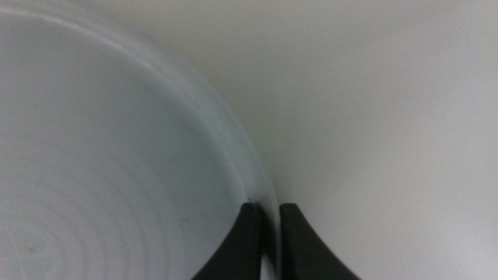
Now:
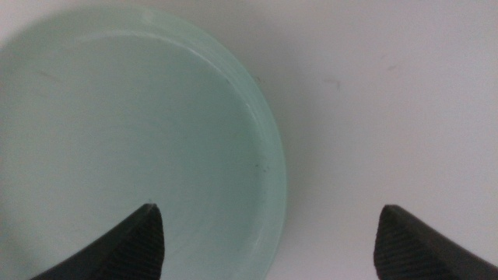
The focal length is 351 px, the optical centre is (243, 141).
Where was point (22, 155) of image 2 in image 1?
out of view
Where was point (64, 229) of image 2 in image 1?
out of view
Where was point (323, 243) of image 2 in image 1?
out of view
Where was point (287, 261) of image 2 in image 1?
out of view
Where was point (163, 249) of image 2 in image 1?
on the gripper
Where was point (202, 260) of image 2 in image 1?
out of view
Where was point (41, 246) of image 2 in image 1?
out of view
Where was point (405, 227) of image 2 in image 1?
on the gripper
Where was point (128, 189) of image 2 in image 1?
out of view
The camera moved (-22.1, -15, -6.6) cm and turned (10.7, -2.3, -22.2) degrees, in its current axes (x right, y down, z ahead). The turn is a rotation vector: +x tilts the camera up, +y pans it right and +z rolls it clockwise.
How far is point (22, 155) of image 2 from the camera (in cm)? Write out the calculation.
In image 1: out of view, so can't triangulate
Estimated depth ~ 20.9 cm
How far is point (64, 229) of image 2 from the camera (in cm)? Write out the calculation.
In image 1: out of view, so can't triangulate
Estimated depth ~ 20.7 cm
